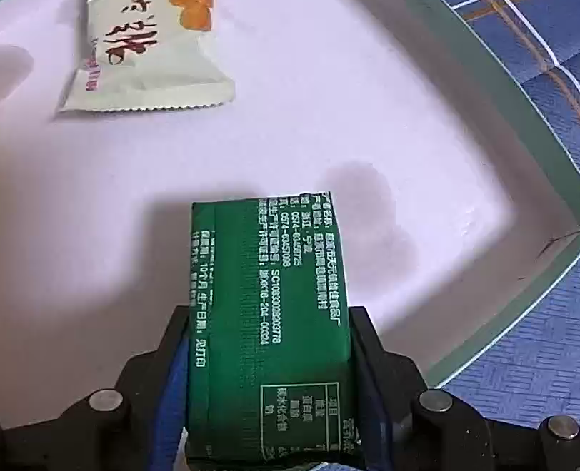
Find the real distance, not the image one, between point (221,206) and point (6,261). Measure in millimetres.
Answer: Approximately 101 millimetres
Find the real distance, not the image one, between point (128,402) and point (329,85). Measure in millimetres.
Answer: Approximately 133 millimetres
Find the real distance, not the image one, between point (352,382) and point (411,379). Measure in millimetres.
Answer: Approximately 15 millimetres
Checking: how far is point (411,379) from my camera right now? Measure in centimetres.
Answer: Approximately 8.6 centimetres
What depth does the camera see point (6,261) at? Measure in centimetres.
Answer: Approximately 14.5 centimetres
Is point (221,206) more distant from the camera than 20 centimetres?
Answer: Nope
